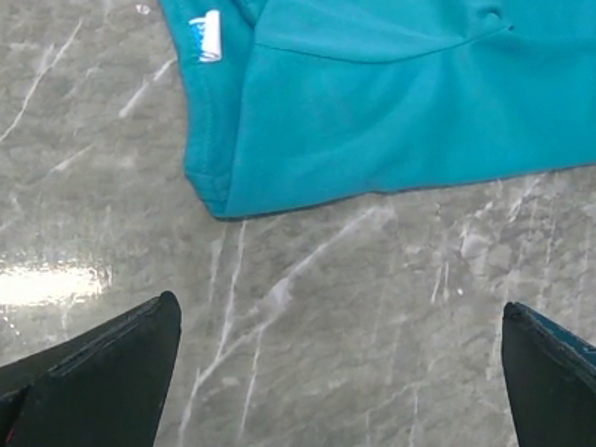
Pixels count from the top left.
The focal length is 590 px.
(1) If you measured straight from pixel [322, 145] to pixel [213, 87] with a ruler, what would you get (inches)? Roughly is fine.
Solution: ~3 inches
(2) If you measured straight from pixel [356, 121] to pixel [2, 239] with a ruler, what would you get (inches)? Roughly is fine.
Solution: ~8 inches
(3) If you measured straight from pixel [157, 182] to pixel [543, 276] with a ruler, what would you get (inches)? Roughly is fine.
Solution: ~10 inches
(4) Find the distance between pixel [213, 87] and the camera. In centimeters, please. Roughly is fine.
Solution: ~34 centimeters
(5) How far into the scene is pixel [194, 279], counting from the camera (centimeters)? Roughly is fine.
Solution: ~32 centimeters
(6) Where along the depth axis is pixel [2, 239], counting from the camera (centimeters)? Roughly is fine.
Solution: ~30 centimeters
